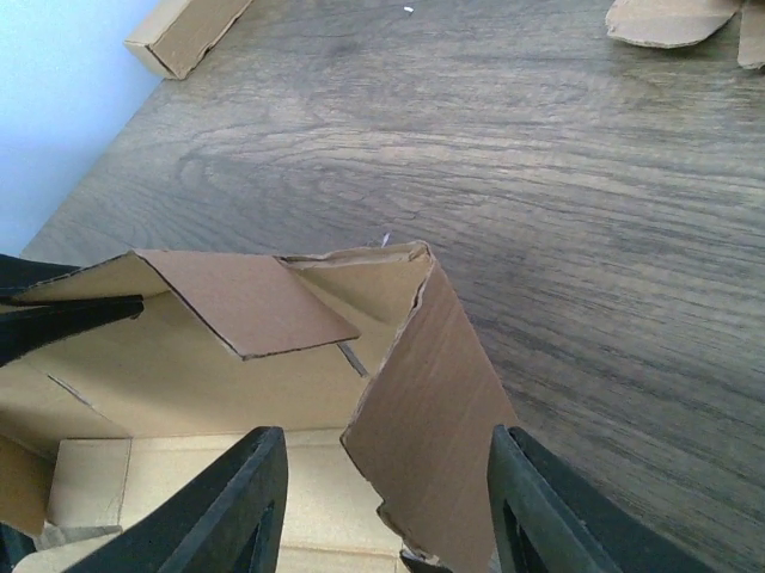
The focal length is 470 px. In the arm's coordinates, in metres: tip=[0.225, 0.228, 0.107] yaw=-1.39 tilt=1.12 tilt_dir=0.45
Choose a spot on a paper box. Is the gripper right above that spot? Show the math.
Paper box: pixel (641, 23)
Spot straight below the gripper: (437, 479)
Offset right in the picture ≈ 0.105 m
Offset up in the picture ≈ 0.221 m
Picture right, in the arm's axes = (cos(yaw), sin(yaw)) = (cos(-1.39), sin(-1.39)) = (0.180, -0.984)
Picture up, in the arm's axes = (-sin(yaw), cos(yaw)) = (0.984, 0.180)
Move = offset right * picture right + offset up * picture up = 0.105 * (0.180, -0.984) + 0.221 * (0.984, 0.180) = (0.236, -0.064) m
New position = tip + move = (0.225, 0.228) + (0.236, -0.064) = (0.461, 0.164) m
Length of the move = sqrt(0.236^2 + (-0.064)^2) = 0.245 m
Lined up (within 0.02 m)? 0.245 >= 0.02, so no
